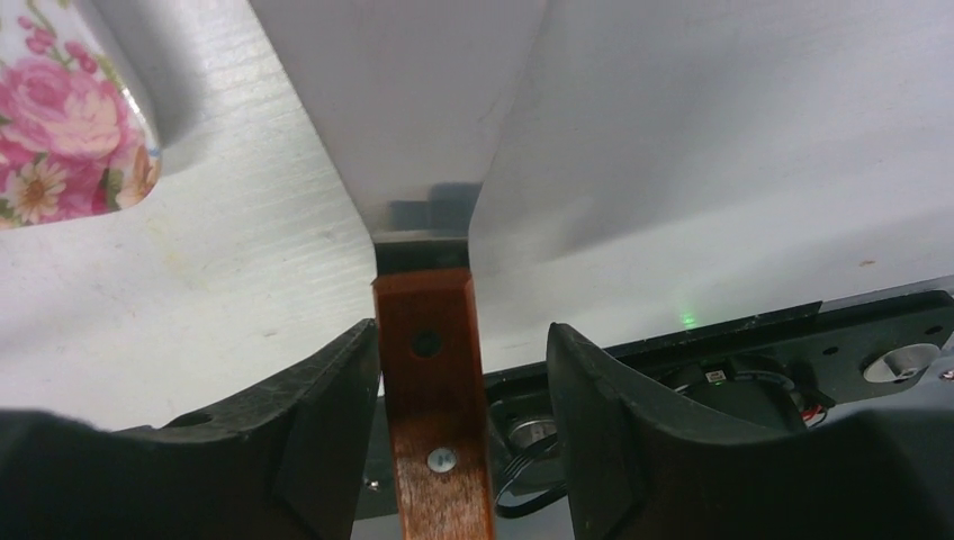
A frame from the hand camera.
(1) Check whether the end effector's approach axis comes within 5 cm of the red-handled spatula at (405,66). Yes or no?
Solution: no
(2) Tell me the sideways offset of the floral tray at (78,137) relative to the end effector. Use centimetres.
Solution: left: 9.9
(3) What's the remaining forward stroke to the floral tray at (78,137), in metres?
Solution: 0.025
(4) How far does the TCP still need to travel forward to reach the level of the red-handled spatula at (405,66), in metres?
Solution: 0.031
